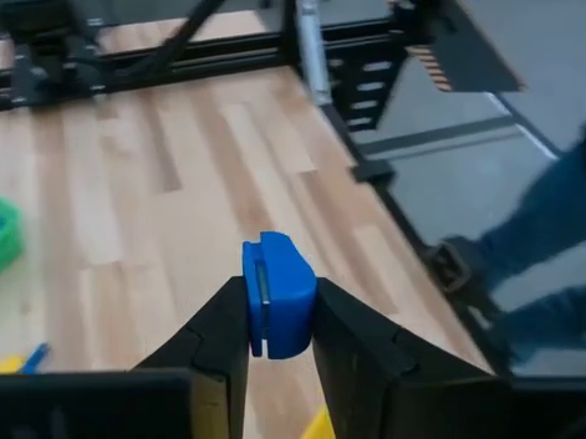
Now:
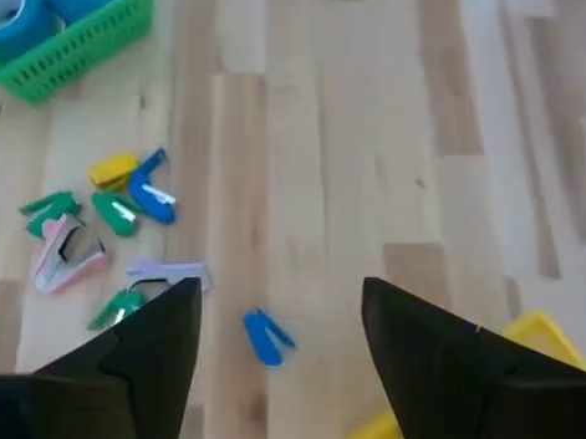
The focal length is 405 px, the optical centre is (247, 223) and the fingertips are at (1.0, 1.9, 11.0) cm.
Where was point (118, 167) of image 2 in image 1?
[6, 369]
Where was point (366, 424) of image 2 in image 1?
out of view
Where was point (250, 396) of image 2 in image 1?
out of view
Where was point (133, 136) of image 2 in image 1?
[18, 340]
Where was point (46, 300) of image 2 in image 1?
out of view
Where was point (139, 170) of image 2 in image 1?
[26, 366]
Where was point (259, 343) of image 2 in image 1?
out of view
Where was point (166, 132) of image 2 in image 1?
[46, 327]
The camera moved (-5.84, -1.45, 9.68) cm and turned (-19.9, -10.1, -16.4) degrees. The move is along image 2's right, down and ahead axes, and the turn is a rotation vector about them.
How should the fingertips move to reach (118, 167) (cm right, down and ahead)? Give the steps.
Match in image 1: (6, 369)
Lens distortion: small, but the point shifts too little to triangulate reliably
Depth by eye ≈ 29.7 cm
Right of the camera = (x - centre x) * depth / focal length = (118 - 247) * 29.7 / 405 = -9.5 cm
Down from the camera = (y - centre y) * depth / focal length = (167 - 223) * 29.7 / 405 = -4.1 cm
Offset = (right, down, depth) - fingertips = (-9.5, -4.1, 29.7) - (1.0, 1.9, 11.0) = (-10.5, -6.0, 18.7) cm
Between the fingers? no
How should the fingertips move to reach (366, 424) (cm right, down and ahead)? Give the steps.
Match in image 1: out of view, so can't triangulate
Depth by eye ≈ 27.1 cm
Right of the camera ≈ 8.0 cm
Down from the camera ≈ 13.6 cm
Offset = (right, down, depth) - fingertips = (8.0, 13.6, 27.1) - (1.0, 1.9, 11.0) = (7.0, 11.7, 16.1) cm
Between the fingers? no
